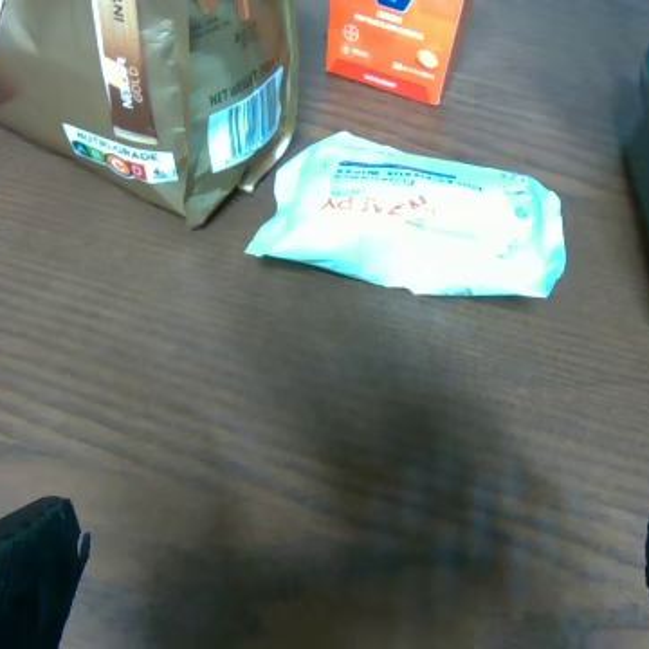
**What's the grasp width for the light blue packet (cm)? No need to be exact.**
6

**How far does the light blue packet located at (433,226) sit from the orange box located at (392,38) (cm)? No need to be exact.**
13

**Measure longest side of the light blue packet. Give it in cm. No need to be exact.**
13

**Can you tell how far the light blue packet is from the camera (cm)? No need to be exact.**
23

